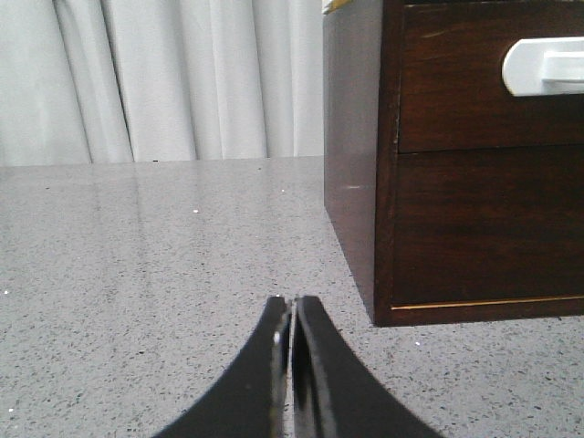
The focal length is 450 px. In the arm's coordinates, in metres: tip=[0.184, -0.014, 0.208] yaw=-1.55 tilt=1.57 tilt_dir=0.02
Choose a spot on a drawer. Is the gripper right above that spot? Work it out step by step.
Drawer: at (457, 105)
Spot straight below the gripper: below the picture
Gap right in the picture ≈ 0.097 m
Gap up in the picture ≈ 0.158 m
Picture right, in the arm's axes = (cos(yaw), sin(yaw)) = (cos(-1.55), sin(-1.55)) = (0.021, -1.000)
Picture up, in the arm's axes = (-sin(yaw), cos(yaw)) = (1.000, 0.021)
Move = gap right × picture right + gap up × picture up = 0.097 × (0.021, -1.000) + 0.158 × (1.000, 0.021) = (0.160, -0.094) m
Goal = tip + move = (0.184, -0.014) + (0.160, -0.094) = (0.344, -0.108) m
Length of the move = √(0.160² + (-0.094)²) = 0.186 m
Lined up (within 0.02 m)? 0.186 ≥ 0.02, so no
